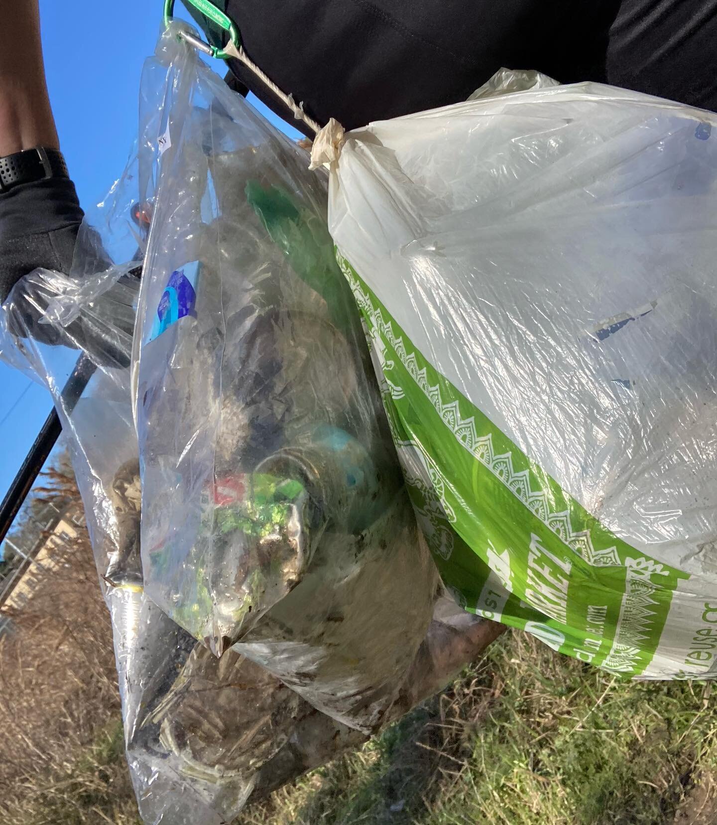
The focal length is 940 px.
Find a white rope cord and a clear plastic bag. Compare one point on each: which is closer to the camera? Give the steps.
White rope cord: at (272, 86), depth: about 57.3 cm
Clear plastic bag: at (266, 416), depth: about 49.4 cm
Compare the depths: 49.4 < 57.3
Answer: clear plastic bag
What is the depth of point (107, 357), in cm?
62.2
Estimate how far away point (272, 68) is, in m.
0.573
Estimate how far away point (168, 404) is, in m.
0.509
